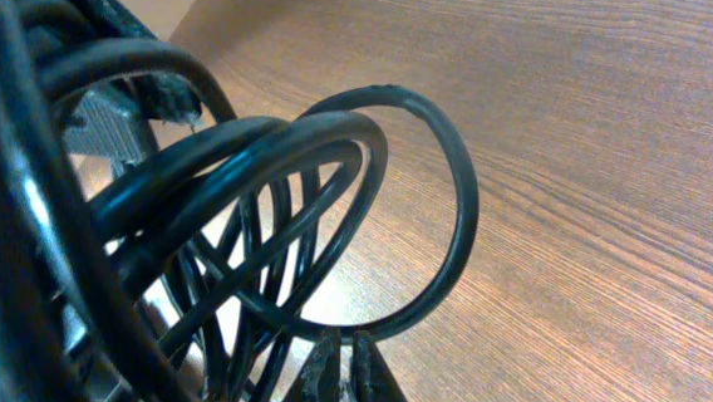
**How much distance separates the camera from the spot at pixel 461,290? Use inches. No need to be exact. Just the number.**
13

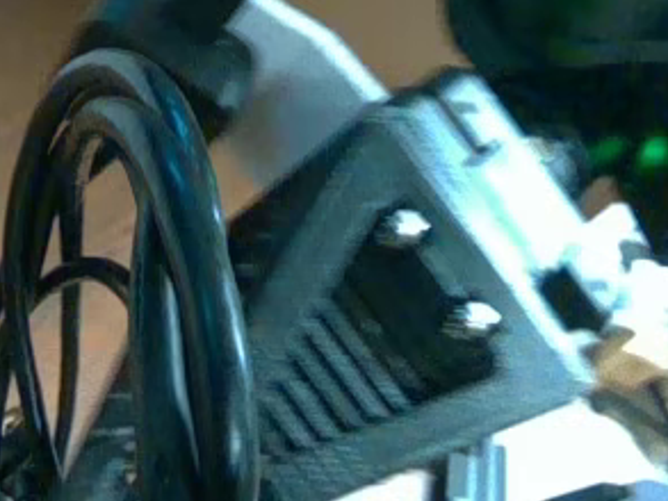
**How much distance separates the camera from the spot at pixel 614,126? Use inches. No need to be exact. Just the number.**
9

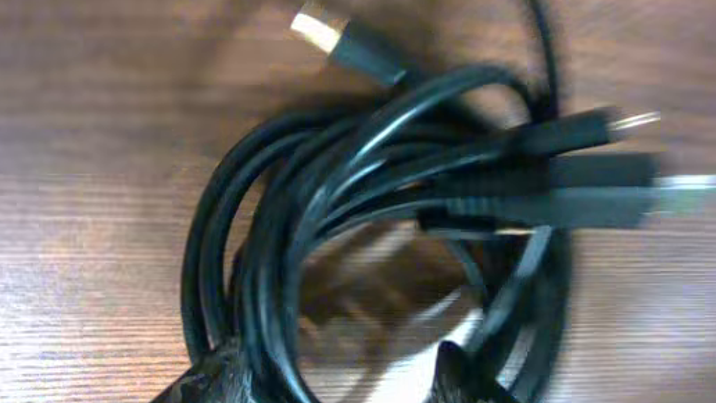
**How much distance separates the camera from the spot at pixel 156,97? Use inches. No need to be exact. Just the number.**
5

